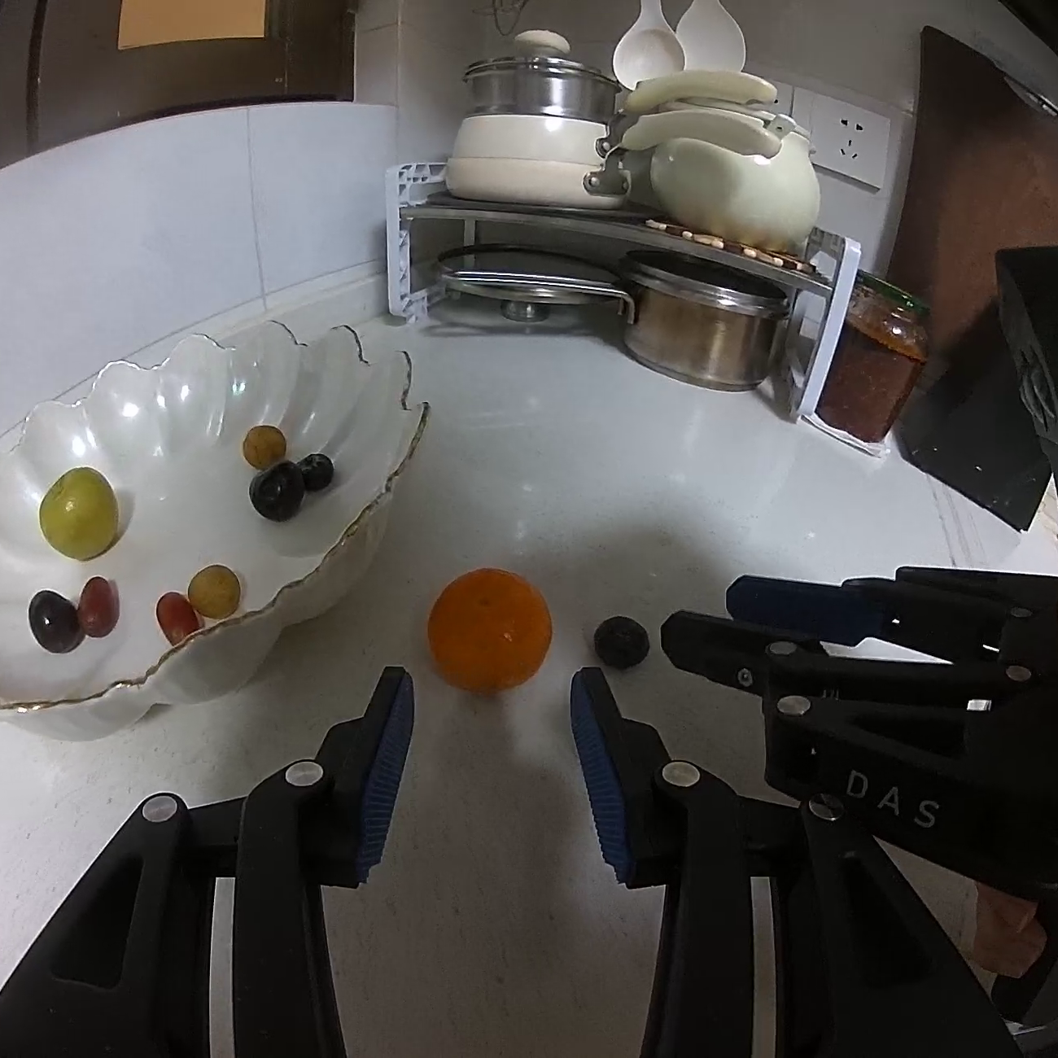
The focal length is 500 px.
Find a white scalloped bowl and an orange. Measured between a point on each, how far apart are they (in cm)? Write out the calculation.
White scalloped bowl: pixel (335, 383), depth ~ 26.5 cm
Orange: pixel (490, 629), depth ~ 17.1 cm
Gap in the image plane ~ 15.1 cm
Depth gap = 26.5 - 17.1 = 9.4 cm
Distance = sqrt(gap in the image plane**2 + depth gap**2) = sqrt(15.1**2 + 9.4**2) = 17.8 cm
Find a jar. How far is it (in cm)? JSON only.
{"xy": [872, 367], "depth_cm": 30.6}
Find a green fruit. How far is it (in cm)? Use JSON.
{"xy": [79, 513], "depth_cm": 18.9}
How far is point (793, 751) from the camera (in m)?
0.07
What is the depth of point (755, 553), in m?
0.25
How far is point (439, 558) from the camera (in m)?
0.24
